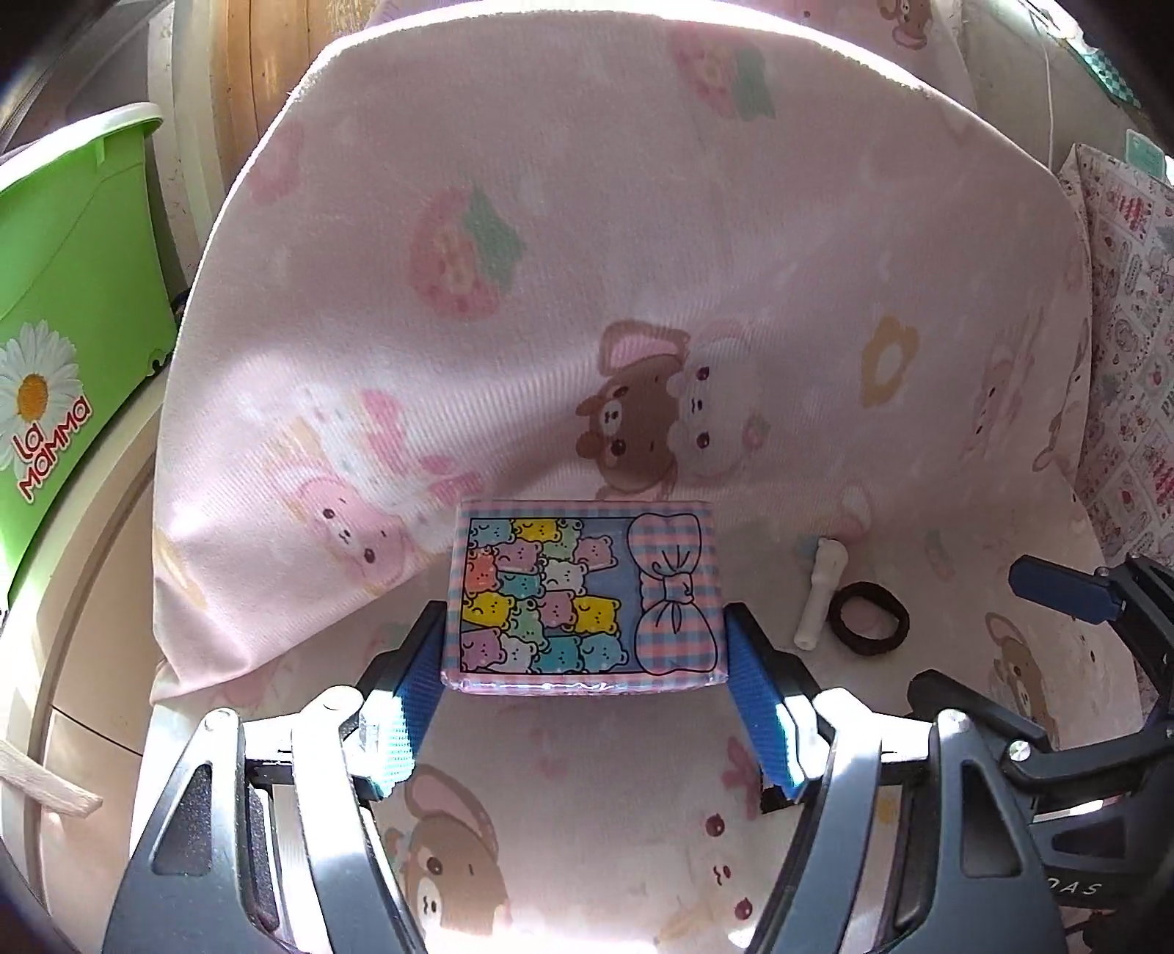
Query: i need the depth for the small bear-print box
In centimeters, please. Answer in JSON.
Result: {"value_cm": 11}
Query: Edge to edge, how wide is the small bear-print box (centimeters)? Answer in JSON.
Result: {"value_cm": 7}
